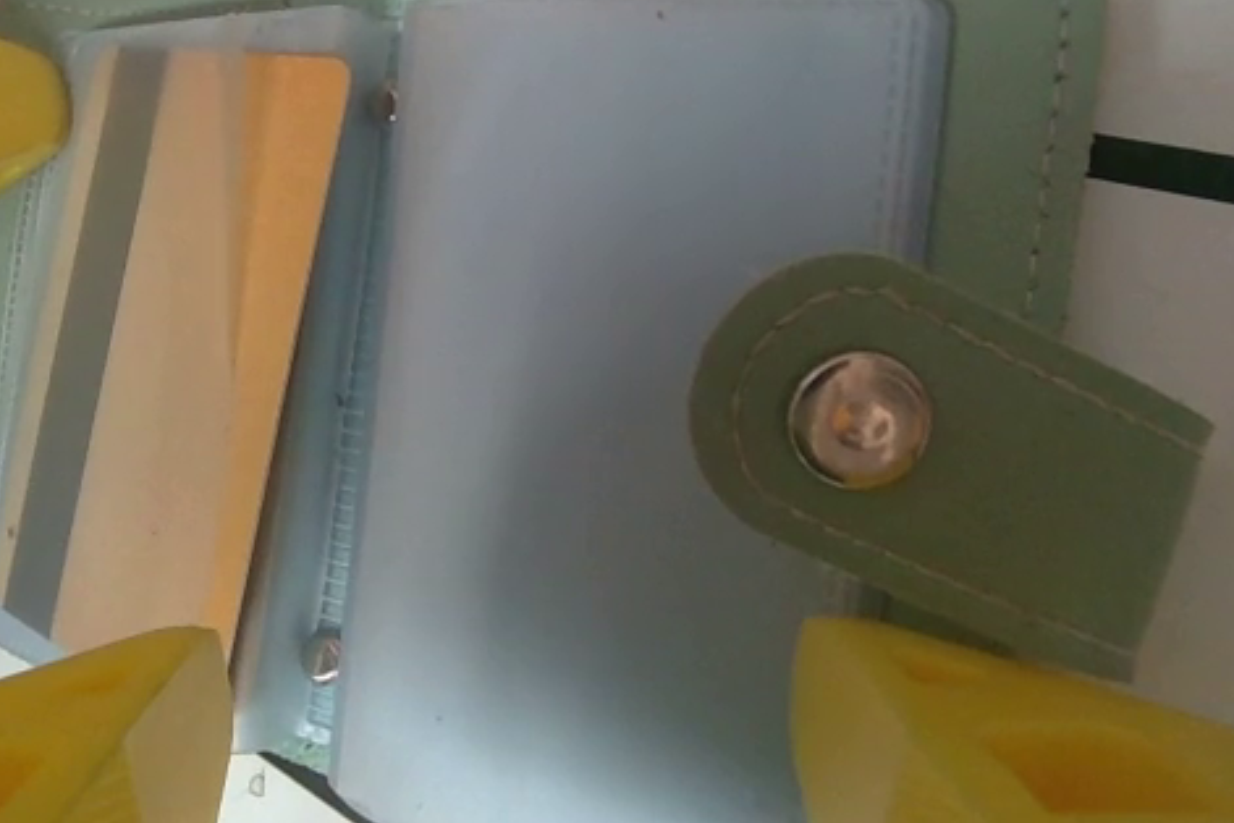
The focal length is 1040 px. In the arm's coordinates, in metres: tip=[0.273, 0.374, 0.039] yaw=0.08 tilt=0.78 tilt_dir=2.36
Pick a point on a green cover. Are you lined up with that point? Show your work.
Green cover: at (1030, 525)
Where the gripper would land, going straight down: (599, 637)
Gap right in the picture ≈ 0.042 m
Gap up in the picture ≈ 0.014 m
Picture right, in the arm's axes = (cos(yaw), sin(yaw)) = (cos(0.08), sin(0.08)) = (0.997, 0.080)
Picture up, in the arm's axes = (-sin(yaw), cos(yaw)) = (-0.080, 0.997)
Move = gap right · picture right + gap up · picture up = 0.042 · (0.997, 0.080) + 0.014 · (-0.080, 0.997) = (0.041, 0.017) m
Target = tip + move = (0.273, 0.374) + (0.041, 0.017) = (0.314, 0.391) m
Distance to move = √(0.041² + 0.017²) = 0.044 m
Lined up (within 0.02 m)? 0.044 ≥ 0.02, so no
